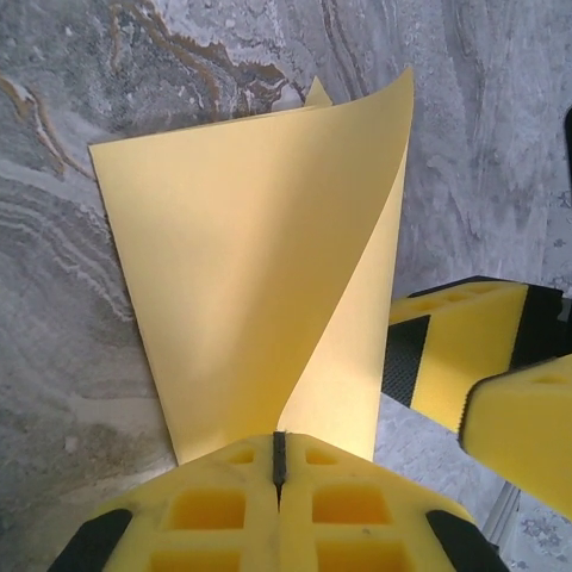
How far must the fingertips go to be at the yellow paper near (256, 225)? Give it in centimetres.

roughly 4.9 centimeters

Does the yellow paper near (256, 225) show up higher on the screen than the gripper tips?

yes

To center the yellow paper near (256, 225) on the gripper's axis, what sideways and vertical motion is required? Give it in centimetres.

0.5 centimeters left, 4.0 centimeters up

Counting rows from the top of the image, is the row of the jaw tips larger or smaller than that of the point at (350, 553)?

smaller

